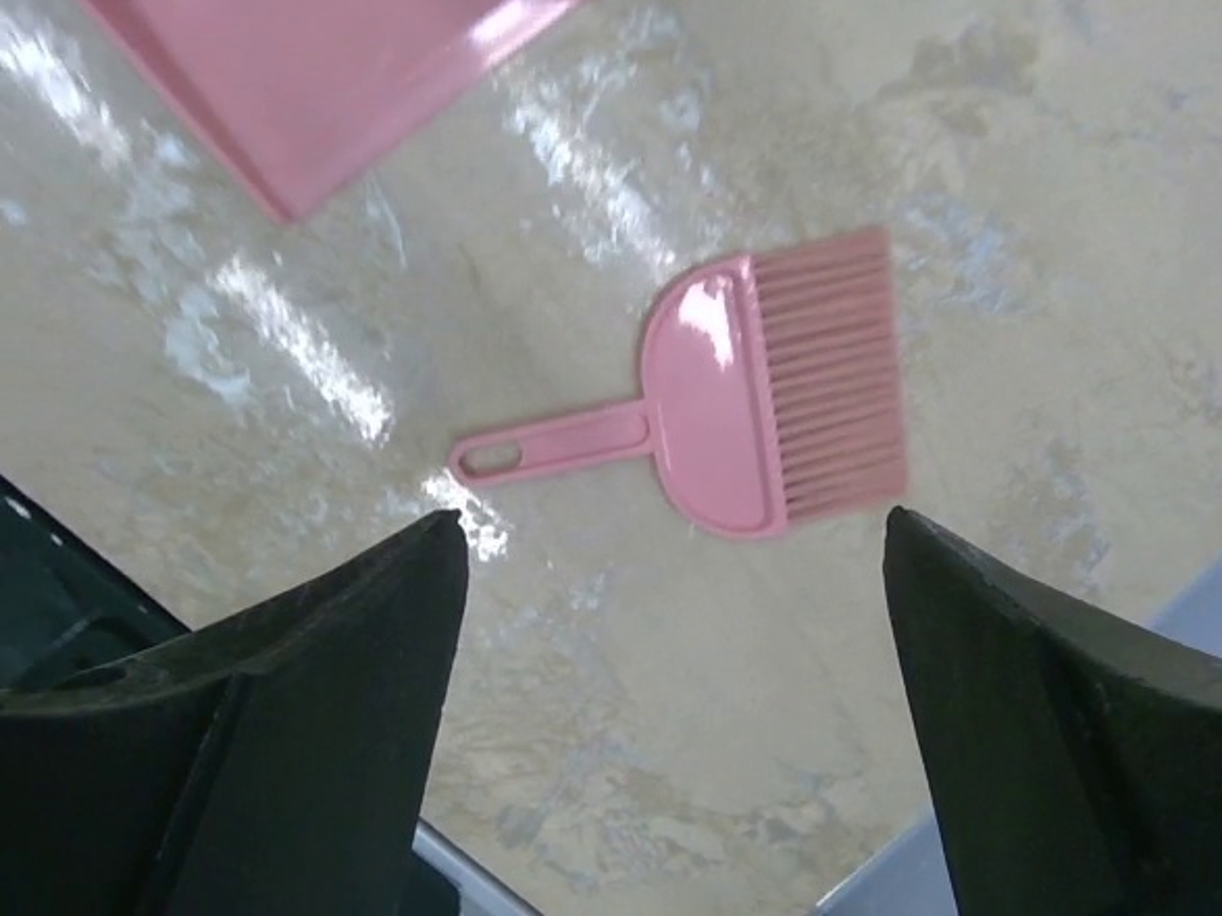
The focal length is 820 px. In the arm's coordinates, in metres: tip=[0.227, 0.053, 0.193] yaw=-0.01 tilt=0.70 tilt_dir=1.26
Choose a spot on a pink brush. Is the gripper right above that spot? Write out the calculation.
Pink brush: pixel (765, 415)
Going straight down, the gripper lands at: (565, 378)
Error right in the image ≈ 0.085 m
Error up in the image ≈ -0.019 m
Image right, in the arm's axes = (cos(yaw), sin(yaw)) = (cos(-0.01), sin(-0.01)) = (1.000, -0.010)
Image up, in the arm's axes = (-sin(yaw), cos(yaw)) = (0.010, 1.000)
Move = error right × image right + error up × image up = 0.085 × (1.000, -0.010) + (-0.019) × (0.010, 1.000) = (0.085, -0.020) m
Target = tip + move = (0.227, 0.053) + (0.085, -0.020) = (0.312, 0.033) m
Length of the move = √(0.085² + (-0.020)²) = 0.087 m
Lined up (within 0.02 m)? 0.087 ≥ 0.02, so no
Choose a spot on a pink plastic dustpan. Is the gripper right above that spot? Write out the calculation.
Pink plastic dustpan: pixel (302, 40)
Going straight down, the gripper lands at: (565, 378)
Error right in the image ≈ -0.087 m
Error up in the image ≈ 0.121 m
Image right, in the arm's axes = (cos(yaw), sin(yaw)) = (cos(-0.01), sin(-0.01)) = (1.000, -0.010)
Image up, in the arm's axes = (-sin(yaw), cos(yaw)) = (0.010, 1.000)
Move = error right × image right + error up × image up = -0.087 × (1.000, -0.010) + 0.121 × (0.010, 1.000) = (-0.086, 0.122) m
Target = tip + move = (0.227, 0.053) + (-0.086, 0.122) = (0.141, 0.175) m
Length of the move = √((-0.086)² + 0.122²) = 0.149 m
Lined up (within 0.02 m)? 0.149 ≥ 0.02, so no
